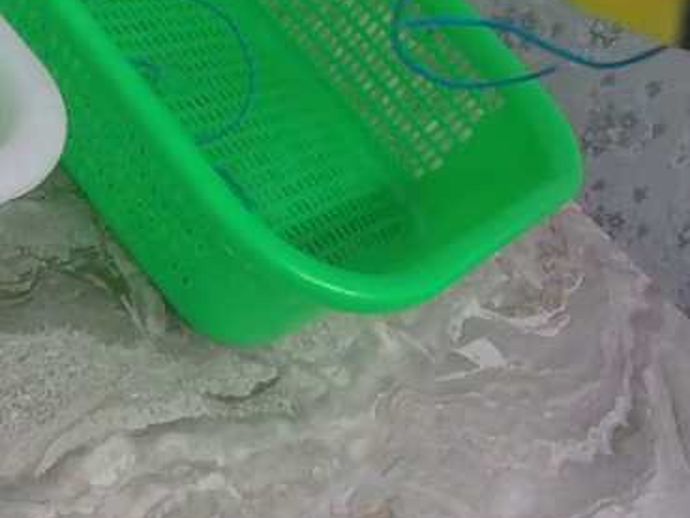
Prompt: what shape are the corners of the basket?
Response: the basket's corners are rounded.

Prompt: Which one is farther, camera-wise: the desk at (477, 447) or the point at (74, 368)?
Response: the desk at (477, 447)

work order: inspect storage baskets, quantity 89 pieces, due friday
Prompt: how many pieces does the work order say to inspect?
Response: 89 pieces

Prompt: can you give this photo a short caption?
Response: green plastic basket on a marbled surface

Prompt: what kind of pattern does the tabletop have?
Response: swirly, marble-like veins

